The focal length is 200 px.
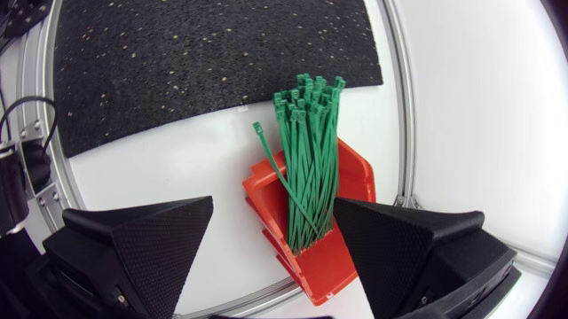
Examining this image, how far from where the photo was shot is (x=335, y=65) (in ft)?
1.048

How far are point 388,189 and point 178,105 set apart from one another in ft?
1.686

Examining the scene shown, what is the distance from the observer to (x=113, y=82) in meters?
0.184

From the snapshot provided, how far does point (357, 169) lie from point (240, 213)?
18.6 cm

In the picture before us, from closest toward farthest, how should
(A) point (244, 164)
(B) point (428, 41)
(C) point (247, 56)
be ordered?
(C) point (247, 56) → (A) point (244, 164) → (B) point (428, 41)

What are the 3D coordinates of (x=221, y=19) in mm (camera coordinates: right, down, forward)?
(-74, -179, 229)

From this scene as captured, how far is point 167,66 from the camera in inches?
8.39

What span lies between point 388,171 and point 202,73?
46.7cm

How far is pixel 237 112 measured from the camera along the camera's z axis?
0.275m

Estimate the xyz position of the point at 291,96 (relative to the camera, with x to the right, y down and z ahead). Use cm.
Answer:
(1.7, -5.8, 21.3)

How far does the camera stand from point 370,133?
401mm

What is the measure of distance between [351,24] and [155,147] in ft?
1.321

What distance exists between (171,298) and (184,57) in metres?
0.253

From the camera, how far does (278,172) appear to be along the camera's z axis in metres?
0.235

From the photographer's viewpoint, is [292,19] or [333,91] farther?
[292,19]

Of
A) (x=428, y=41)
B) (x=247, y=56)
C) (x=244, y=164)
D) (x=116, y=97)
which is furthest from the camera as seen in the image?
(x=428, y=41)

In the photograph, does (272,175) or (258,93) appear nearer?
(272,175)

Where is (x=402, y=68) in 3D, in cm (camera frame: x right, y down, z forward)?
(31.1, -19.8, 39.5)

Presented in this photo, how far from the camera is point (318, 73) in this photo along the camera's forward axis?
0.307 m

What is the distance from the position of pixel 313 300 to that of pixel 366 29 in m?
0.514

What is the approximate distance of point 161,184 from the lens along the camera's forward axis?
9.60 inches

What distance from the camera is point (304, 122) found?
0.725 ft

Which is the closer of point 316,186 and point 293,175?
point 293,175
